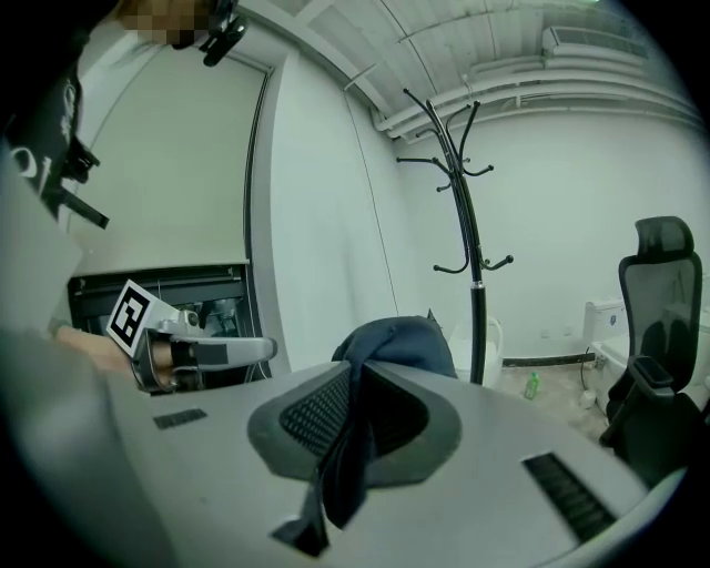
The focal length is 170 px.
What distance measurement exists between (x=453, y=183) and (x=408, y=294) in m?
1.217

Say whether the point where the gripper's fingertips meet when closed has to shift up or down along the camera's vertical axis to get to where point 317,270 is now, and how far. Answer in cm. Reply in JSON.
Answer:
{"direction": "up", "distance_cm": 10.4}

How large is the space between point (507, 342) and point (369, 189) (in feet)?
6.441

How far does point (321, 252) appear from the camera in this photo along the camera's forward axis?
30.46 inches

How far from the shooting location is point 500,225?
129.1 cm

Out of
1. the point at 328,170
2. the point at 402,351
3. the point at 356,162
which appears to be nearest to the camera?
the point at 402,351

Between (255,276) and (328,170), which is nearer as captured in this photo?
(255,276)

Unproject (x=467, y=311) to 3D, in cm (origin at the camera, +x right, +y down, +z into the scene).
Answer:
(117.8, 31.4, 156.4)

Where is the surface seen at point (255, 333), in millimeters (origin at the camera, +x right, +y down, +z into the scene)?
(-448, 233, 669)

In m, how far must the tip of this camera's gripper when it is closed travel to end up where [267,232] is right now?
0.628

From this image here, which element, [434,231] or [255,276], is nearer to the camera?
[255,276]

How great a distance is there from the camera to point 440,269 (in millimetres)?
583

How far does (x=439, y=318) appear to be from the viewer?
1.751m

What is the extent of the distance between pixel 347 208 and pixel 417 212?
120.5 centimetres

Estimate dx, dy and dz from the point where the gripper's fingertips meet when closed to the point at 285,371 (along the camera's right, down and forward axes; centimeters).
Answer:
(-27.2, 30.4, 48.5)

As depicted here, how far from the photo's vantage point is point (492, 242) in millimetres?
1366

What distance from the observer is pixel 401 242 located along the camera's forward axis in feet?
5.238

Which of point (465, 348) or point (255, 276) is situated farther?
point (465, 348)

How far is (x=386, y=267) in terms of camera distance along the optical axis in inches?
50.47

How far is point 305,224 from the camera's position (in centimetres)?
71.2

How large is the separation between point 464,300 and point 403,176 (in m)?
1.641

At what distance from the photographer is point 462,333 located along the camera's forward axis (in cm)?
130.1

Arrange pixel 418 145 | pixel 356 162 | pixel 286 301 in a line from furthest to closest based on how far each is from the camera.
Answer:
pixel 418 145, pixel 356 162, pixel 286 301

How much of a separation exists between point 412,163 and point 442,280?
1478 millimetres

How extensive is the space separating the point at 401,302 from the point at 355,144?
4.543 feet

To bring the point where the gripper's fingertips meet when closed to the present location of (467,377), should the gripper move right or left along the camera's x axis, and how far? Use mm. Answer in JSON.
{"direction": "right", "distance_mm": 727}

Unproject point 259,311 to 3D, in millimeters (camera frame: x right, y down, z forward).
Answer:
(-416, 128, 656)
